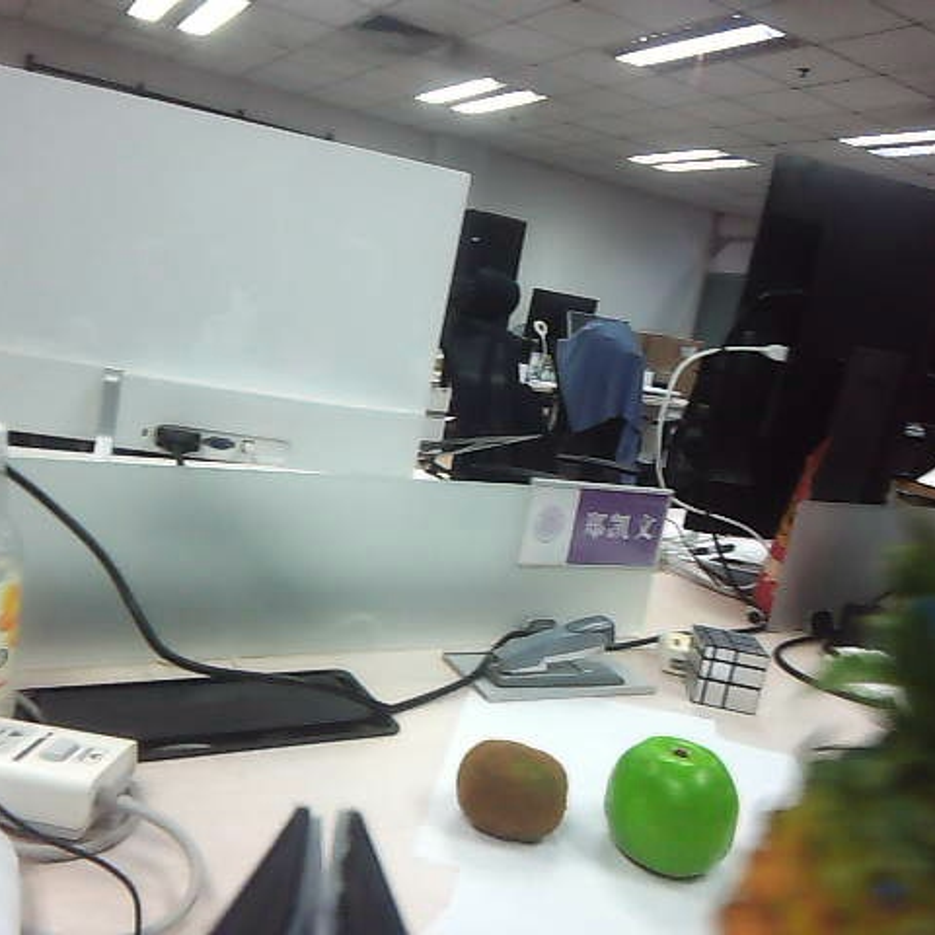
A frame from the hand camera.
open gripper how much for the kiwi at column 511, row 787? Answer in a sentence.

To fit around the kiwi at column 511, row 787, the fingers should spread 6.7 cm.

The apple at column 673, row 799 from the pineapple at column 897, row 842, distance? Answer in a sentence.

The distance from the apple at column 673, row 799 to the pineapple at column 897, row 842 is 30.3 cm.

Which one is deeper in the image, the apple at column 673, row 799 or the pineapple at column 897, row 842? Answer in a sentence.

As for the pineapple at column 897, row 842 and the apple at column 673, row 799, the farther away is the apple.

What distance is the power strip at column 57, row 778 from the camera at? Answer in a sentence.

Seen from the camera, the power strip at column 57, row 778 lies at a depth of 47.0 cm.

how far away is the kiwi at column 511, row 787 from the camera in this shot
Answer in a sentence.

The kiwi at column 511, row 787 lies at roughly 54.3 cm from the camera.

